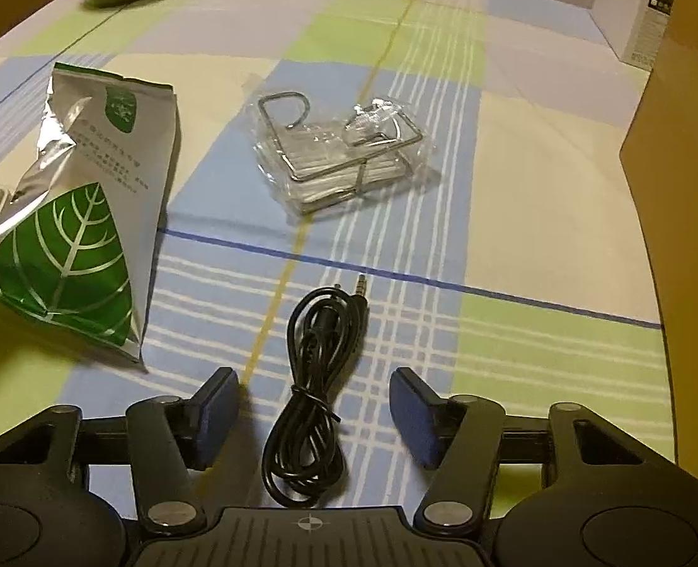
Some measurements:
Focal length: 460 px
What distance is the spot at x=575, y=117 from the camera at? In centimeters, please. 29.5 cm
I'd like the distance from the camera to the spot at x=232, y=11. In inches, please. 14.9 in
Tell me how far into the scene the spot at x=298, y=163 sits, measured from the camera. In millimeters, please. 211 mm
